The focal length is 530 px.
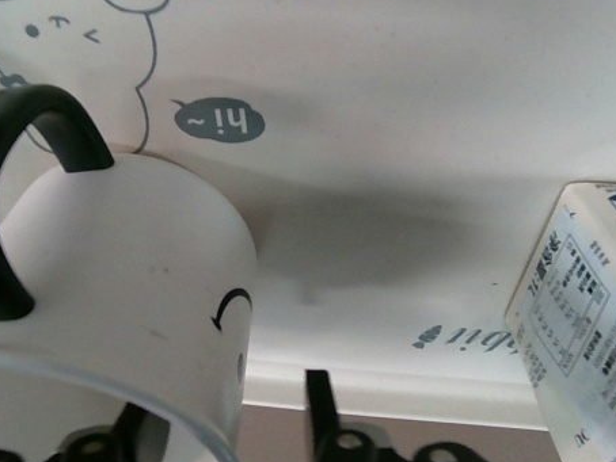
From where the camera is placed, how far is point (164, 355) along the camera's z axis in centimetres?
11.6

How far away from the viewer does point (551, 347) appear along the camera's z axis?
18.1 centimetres

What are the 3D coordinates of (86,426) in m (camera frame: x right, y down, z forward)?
(-0.078, 0.068, 0.182)

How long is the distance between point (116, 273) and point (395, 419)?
0.612 ft

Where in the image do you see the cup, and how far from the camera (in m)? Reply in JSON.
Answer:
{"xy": [91, 317], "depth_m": 0.113}

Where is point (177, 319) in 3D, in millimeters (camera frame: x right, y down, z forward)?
(-31, 21, 124)

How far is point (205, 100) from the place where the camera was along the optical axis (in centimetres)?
15.6

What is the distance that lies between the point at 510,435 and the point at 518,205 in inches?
5.78

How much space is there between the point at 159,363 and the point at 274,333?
117 mm

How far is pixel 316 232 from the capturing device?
0.190m

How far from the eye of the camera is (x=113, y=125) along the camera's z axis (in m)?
0.162

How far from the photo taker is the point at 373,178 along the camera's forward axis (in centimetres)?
17.5

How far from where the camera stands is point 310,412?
0.447ft

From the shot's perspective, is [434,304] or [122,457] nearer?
[122,457]

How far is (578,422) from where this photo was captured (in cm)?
17.0

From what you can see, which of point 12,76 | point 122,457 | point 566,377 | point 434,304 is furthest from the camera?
point 434,304

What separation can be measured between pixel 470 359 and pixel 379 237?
8.4cm

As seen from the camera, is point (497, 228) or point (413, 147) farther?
point (497, 228)
